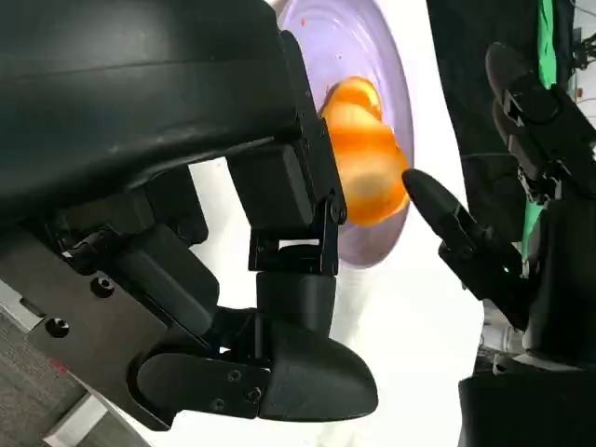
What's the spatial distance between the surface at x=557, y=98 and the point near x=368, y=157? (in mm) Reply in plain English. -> It's about 104 millimetres.
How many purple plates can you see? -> Just one.
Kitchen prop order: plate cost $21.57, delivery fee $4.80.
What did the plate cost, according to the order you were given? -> $21.57
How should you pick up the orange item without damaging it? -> Close your fingers around it gently and stop squeezing as soon as it's held securely.
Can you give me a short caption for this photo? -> Black robot hands reaching over a table
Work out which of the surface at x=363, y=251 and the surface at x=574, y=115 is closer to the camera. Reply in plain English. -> Going with the surface at x=574, y=115.
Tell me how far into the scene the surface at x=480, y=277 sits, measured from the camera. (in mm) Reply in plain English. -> Its depth is about 194 millimetres.
